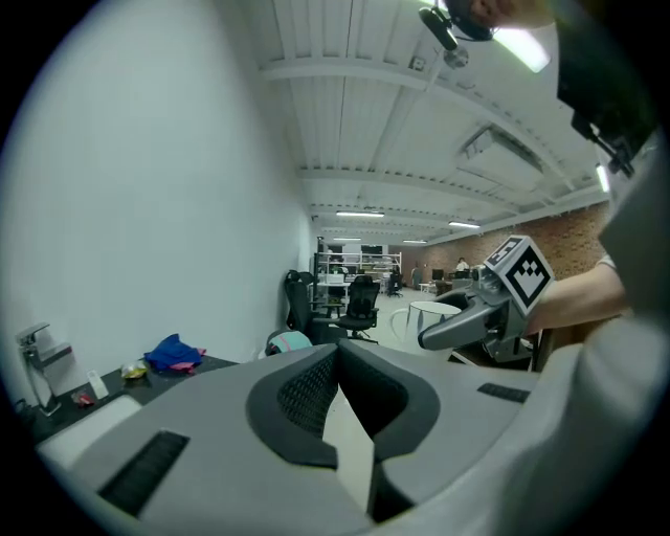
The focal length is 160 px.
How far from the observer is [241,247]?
3.336ft

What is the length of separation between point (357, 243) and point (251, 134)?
446.8cm

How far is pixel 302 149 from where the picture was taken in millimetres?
1992

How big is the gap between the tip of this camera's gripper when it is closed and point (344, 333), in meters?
1.815

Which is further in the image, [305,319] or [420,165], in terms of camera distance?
[420,165]

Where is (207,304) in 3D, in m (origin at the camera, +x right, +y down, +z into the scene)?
(-0.667, 0.197, 0.671)

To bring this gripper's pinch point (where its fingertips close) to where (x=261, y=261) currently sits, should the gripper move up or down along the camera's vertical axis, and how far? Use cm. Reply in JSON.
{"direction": "up", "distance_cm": 9.8}

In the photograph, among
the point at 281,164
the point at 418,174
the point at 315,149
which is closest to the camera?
the point at 281,164

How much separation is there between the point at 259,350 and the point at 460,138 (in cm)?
343.7

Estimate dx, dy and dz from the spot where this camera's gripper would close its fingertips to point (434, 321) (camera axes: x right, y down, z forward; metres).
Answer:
(0.107, 0.013, 0.055)

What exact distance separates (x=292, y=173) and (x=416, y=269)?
15.799ft

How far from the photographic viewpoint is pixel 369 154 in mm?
2136

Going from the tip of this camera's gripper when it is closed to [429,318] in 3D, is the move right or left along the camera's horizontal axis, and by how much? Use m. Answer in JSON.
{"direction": "right", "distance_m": 0.103}

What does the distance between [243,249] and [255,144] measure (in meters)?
0.858

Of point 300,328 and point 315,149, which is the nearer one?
point 300,328

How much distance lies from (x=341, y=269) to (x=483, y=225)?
4.991m

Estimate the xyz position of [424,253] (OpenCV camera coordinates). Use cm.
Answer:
(318.0, -44.5, 536.3)

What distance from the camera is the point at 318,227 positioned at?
16.428 feet

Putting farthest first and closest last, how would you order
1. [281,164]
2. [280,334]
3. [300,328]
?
1. [281,164]
2. [300,328]
3. [280,334]

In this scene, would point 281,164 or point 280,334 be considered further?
point 281,164

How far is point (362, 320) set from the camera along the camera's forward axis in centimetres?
216.4

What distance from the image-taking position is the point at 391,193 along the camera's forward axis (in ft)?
11.198

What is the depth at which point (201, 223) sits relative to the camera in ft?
2.008

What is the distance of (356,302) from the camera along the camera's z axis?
252.6cm

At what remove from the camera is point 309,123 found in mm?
1511

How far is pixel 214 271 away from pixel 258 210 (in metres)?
0.712

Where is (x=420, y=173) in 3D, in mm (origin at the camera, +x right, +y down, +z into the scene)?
(1526, -1714, 2484)
